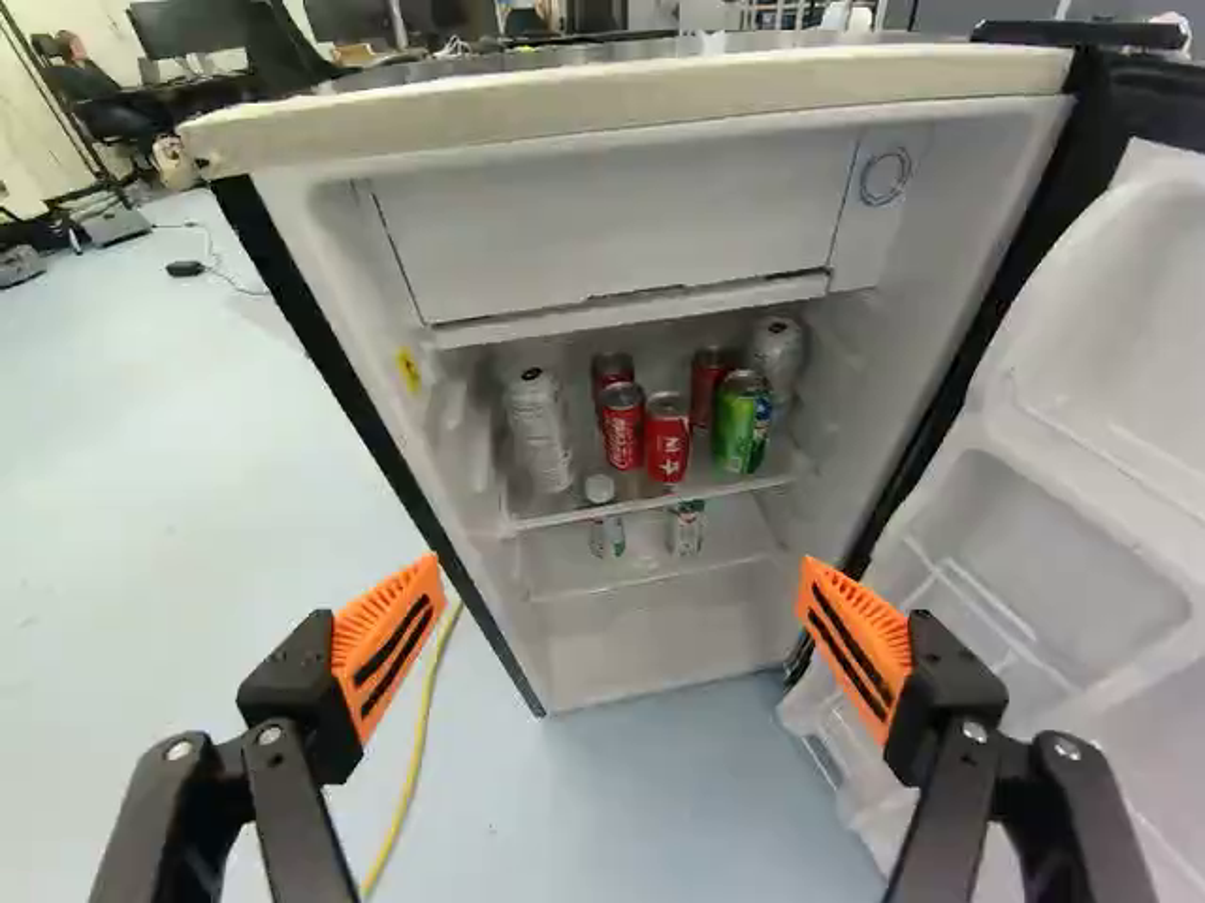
gripper aperture needed for the green can at pixel <742, 396>, in centimetres? Round it. Format: JSON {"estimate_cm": 6}
So how long's the green can at pixel <742, 396>, in centimetres? Round it. Format: JSON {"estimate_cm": 12}
I'm about to grab the white can at pixel <533, 396>. How wide is it, in centimetres? Round it. Format: JSON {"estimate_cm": 6}
Find the distance between the green can at pixel <742, 396> and the camera. (in centimetres) Round it. Format: JSON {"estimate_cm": 49}
